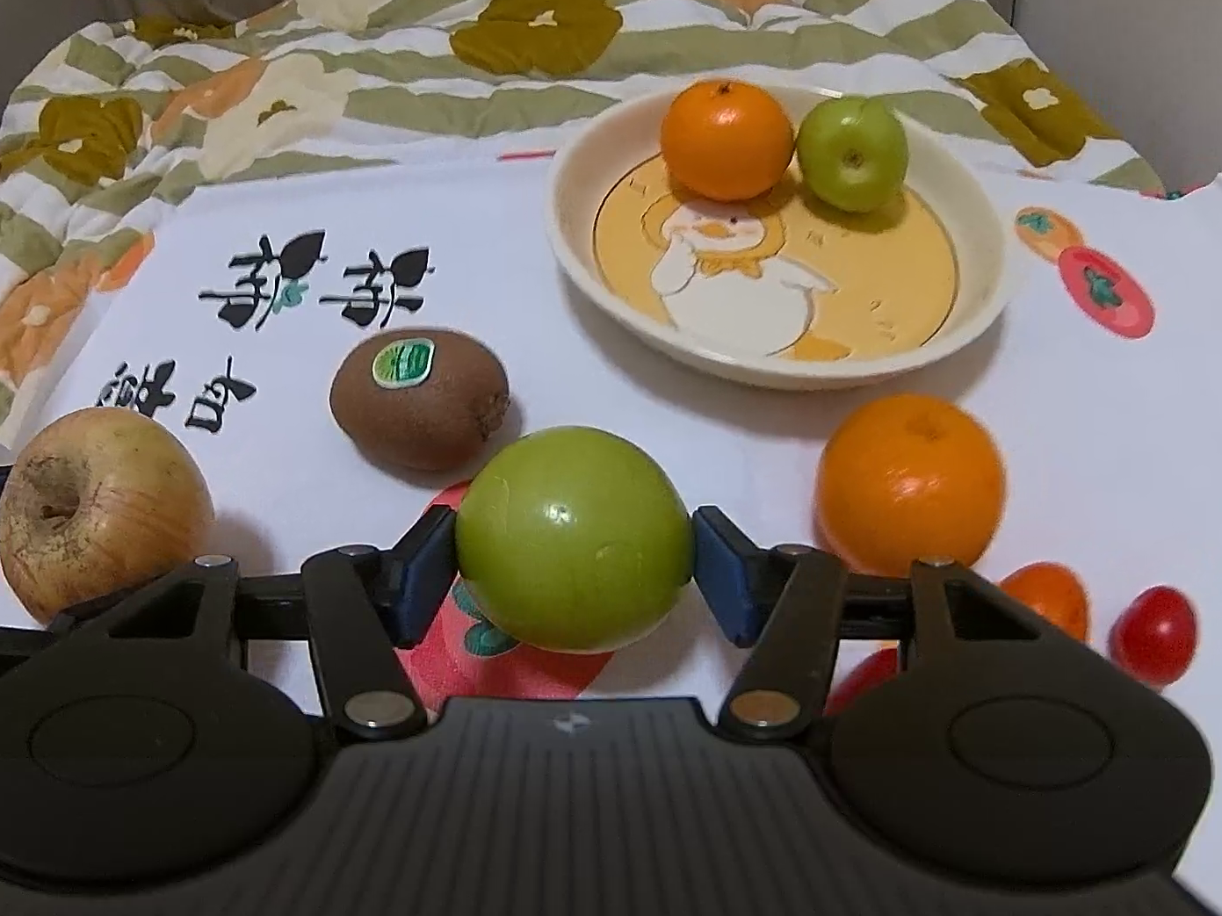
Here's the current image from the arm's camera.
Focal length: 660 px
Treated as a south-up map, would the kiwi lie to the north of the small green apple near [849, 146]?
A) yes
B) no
A)
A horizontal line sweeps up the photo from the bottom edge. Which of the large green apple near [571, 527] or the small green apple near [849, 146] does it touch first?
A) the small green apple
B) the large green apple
B)
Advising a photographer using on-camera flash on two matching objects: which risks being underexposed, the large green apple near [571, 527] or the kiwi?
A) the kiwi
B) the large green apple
A)
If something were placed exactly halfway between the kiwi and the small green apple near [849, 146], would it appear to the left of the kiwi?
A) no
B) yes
A)
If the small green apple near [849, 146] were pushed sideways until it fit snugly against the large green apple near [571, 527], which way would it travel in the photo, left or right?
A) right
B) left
B)
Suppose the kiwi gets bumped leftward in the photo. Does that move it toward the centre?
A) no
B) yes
A)
